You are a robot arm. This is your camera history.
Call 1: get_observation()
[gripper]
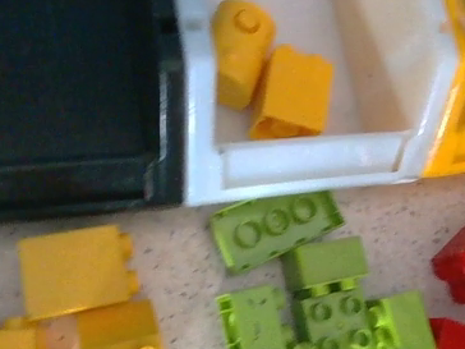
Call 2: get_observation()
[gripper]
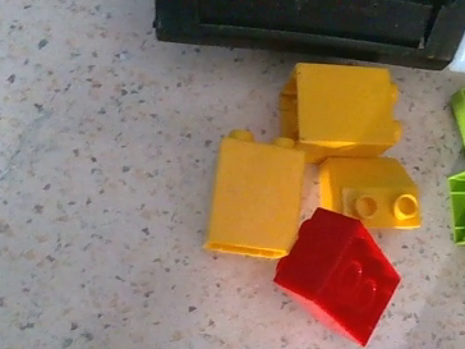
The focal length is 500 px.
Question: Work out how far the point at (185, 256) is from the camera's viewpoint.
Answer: 200 mm

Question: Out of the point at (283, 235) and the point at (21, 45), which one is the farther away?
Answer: the point at (21, 45)

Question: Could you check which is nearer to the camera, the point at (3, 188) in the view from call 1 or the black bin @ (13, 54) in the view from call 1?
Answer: the point at (3, 188) in the view from call 1

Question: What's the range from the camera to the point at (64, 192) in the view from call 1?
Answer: 205 mm

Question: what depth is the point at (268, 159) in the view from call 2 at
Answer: 180 mm

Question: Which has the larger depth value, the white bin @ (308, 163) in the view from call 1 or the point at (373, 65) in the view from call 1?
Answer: the point at (373, 65) in the view from call 1

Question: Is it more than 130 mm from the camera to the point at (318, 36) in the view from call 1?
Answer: yes

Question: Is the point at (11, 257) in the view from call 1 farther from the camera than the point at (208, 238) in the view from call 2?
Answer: yes

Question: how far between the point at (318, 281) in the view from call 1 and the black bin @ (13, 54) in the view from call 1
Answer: 180 mm

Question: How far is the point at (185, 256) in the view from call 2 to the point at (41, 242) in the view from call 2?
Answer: 55 mm

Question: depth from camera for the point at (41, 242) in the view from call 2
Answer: 195 mm

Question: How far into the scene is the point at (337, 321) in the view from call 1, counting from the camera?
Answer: 228 mm

